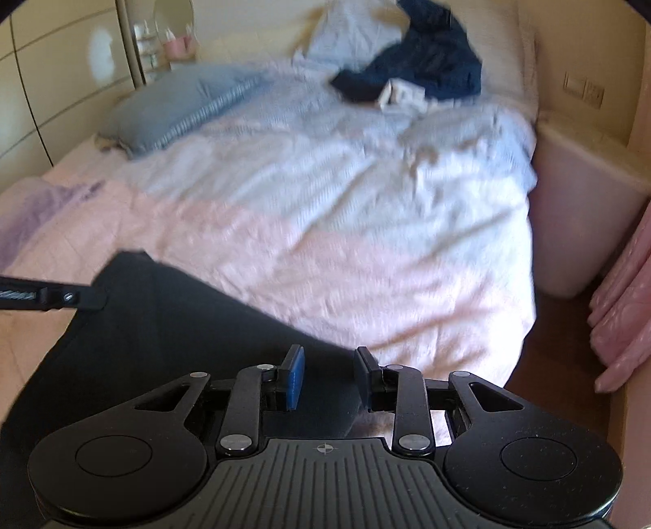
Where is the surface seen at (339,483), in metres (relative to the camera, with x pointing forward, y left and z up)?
(0.044, -0.003, -0.035)

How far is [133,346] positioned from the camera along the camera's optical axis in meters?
0.164

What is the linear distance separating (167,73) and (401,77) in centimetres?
62.3

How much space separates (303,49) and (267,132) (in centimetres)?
48.3

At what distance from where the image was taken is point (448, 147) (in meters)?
0.372

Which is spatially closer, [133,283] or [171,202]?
[133,283]

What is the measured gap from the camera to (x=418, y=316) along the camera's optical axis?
0.210 m

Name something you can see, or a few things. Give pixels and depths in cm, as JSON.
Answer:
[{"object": "bed", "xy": [365, 252], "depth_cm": 25.8}, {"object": "single grey-blue pillow", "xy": [179, 110], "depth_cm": 55.9}]

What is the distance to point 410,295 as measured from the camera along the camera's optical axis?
0.224 metres

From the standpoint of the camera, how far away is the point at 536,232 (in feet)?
2.421

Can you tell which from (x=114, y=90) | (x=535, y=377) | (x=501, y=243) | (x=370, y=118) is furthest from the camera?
(x=114, y=90)

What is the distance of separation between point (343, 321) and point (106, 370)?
6.54 inches

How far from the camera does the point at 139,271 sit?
21.4 centimetres

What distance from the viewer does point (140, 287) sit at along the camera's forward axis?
20.1 cm

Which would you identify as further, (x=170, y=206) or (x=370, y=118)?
(x=370, y=118)

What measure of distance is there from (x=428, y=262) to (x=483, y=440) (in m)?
0.206

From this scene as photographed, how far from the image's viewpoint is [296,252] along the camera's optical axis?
270mm

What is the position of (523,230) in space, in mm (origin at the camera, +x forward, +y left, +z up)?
(273, -218, 56)
